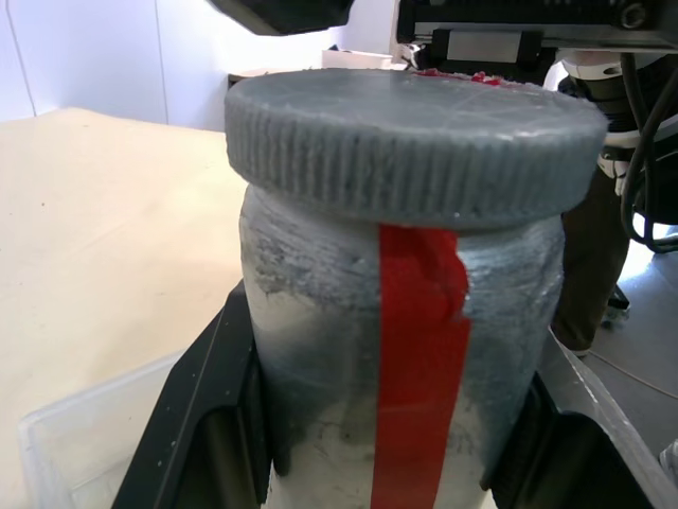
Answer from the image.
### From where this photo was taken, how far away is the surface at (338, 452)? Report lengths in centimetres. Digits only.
6.2

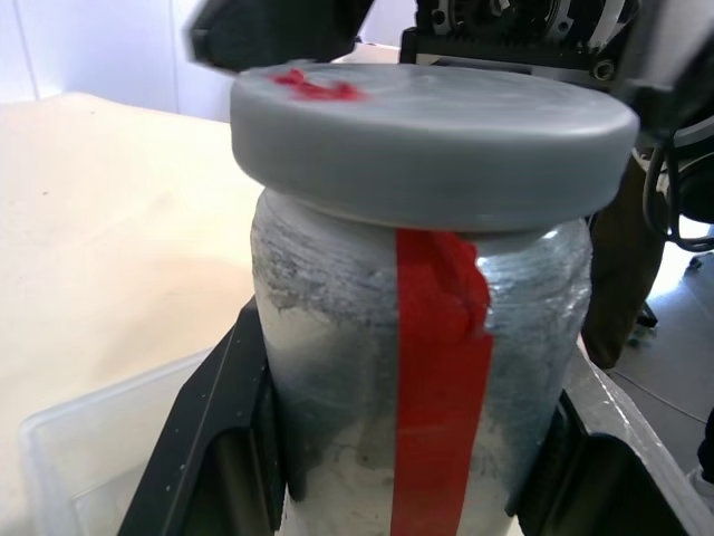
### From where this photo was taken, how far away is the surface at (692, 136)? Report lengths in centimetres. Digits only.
24.7

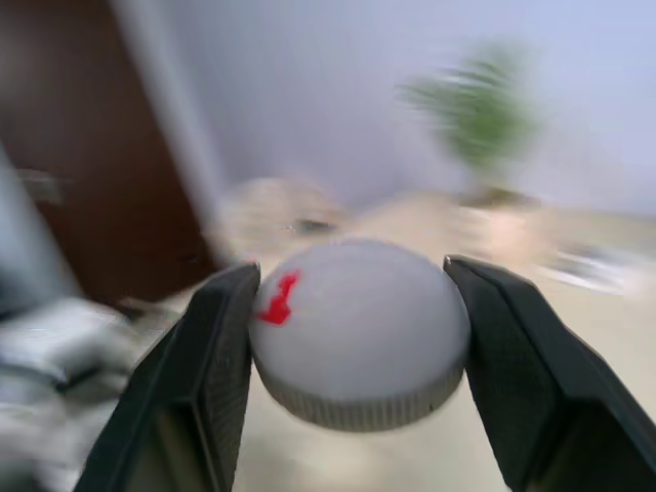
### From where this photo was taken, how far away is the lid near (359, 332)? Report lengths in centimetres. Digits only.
8.1

